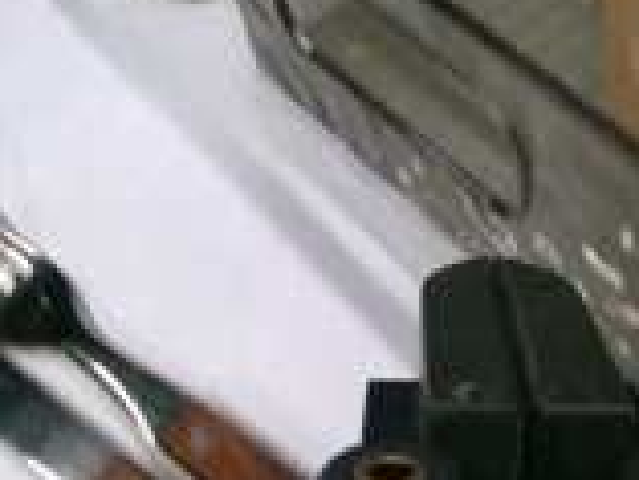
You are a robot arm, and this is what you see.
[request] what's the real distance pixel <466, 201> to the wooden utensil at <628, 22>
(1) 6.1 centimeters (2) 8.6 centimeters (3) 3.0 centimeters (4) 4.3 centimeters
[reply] 2
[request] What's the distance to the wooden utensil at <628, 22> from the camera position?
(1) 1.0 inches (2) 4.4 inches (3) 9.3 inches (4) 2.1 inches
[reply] 3
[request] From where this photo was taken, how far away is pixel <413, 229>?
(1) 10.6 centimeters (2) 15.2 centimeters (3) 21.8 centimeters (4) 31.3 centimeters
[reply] 3
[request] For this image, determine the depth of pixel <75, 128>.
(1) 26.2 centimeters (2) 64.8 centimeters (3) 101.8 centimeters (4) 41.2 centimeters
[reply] 1
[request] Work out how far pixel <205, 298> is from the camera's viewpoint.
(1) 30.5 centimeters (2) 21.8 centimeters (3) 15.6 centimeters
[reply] 2
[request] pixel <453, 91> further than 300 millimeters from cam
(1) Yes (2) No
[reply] 2
